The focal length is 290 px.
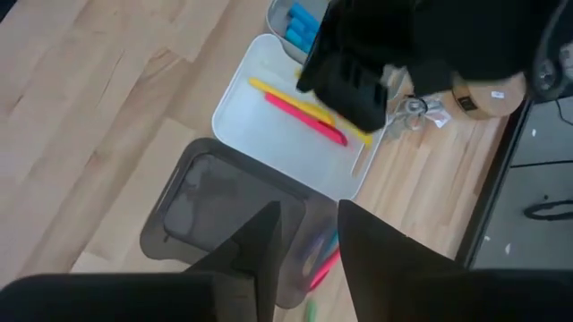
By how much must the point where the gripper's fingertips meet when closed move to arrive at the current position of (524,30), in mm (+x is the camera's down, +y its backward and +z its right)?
(-74, -11, 90)

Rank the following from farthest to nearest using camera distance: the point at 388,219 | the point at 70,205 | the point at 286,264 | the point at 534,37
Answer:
1. the point at 388,219
2. the point at 286,264
3. the point at 70,205
4. the point at 534,37

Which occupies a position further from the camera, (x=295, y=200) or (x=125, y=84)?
(x=295, y=200)

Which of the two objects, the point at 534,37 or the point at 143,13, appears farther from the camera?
the point at 143,13

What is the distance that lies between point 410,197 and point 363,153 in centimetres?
15.0

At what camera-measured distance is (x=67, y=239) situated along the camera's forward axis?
34.2 centimetres

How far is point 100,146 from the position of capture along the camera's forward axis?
35.3cm

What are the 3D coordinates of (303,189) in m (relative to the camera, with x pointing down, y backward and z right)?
(0.033, -0.370, 0.025)

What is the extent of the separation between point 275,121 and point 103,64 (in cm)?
22.6

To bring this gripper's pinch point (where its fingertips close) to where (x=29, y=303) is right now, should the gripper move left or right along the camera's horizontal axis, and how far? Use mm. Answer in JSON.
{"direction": "left", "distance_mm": 41}

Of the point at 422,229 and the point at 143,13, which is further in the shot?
the point at 422,229

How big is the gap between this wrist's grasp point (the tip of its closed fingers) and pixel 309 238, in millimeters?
331

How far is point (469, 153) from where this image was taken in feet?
1.693

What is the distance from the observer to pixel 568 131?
1.901m

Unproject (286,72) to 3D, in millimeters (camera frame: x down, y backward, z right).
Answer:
(-124, -398, 4)

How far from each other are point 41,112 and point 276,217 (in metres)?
0.382

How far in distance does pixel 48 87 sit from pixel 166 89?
0.129 metres

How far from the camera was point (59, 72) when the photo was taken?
0.339 metres

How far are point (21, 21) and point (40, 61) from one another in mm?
48

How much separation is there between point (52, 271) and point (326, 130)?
0.385m

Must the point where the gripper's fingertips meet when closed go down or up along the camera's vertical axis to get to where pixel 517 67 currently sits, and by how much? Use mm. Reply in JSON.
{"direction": "up", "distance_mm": 62}

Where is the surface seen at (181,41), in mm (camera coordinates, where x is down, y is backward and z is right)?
(-160, -380, -136)

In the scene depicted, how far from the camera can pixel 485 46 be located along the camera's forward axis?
13.0 centimetres

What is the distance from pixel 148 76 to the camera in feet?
1.209

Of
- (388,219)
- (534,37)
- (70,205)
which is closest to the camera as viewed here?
(534,37)

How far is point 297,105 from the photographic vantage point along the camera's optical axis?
16.17 inches

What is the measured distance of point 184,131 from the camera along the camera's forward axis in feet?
1.250
